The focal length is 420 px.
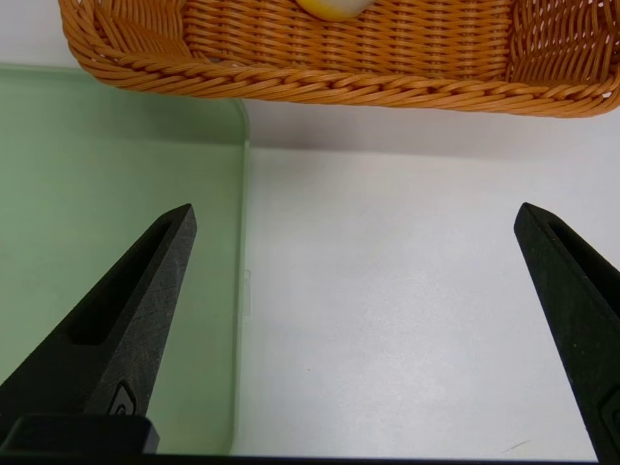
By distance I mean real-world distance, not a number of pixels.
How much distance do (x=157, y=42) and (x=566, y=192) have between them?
29.5 cm

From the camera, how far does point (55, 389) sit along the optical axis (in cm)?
6.3

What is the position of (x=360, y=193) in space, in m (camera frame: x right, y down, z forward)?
(0.036, -0.028, 0.296)

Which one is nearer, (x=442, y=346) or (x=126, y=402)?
(x=126, y=402)

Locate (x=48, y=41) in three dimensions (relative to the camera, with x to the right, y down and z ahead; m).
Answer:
(-0.177, -0.130, 0.286)

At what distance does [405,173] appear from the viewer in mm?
298

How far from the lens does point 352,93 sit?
204mm

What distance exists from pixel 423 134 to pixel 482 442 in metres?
0.225

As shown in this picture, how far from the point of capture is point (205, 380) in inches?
11.26

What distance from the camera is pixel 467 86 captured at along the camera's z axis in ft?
0.675

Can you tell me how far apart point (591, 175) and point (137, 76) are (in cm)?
31.1

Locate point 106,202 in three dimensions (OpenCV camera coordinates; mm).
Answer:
(-137, -20, 285)

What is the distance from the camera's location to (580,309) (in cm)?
8.5

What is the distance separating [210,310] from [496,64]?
25.8 centimetres

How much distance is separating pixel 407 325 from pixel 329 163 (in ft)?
0.418

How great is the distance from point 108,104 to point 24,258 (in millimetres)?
117

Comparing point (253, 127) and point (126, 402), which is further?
point (253, 127)

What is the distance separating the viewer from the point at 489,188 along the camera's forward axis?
0.987 feet

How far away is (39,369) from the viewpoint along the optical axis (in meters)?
0.067

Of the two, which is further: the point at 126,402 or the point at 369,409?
the point at 369,409

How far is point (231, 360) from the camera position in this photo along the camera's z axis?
0.942 feet
